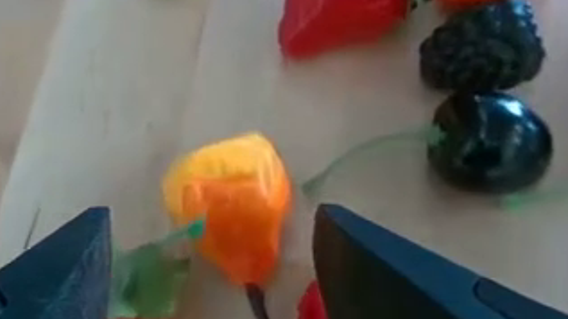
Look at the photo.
How far into the scene is the spot at (502, 13), counting from the camera? Reply in plain English.

The depth of the spot at (502, 13) is 14.5 cm.

Give me the range from the camera to the spot at (104, 305). Reply in plain English.

Seen from the camera, the spot at (104, 305) lies at a depth of 9.5 cm.

the spot at (29, 303) further than 3 cm from cam
Return a boolean.

True

the depth at the spot at (362, 262)? Reply in plain English.

Measured from the camera, the spot at (362, 262) is 9.0 cm away.

Which is nearer in depth, the spot at (441, 81) or the spot at (63, 246)? Reply in plain English.

Of the two, the spot at (441, 81) and the spot at (63, 246), the one nearest the camera is the spot at (63, 246).

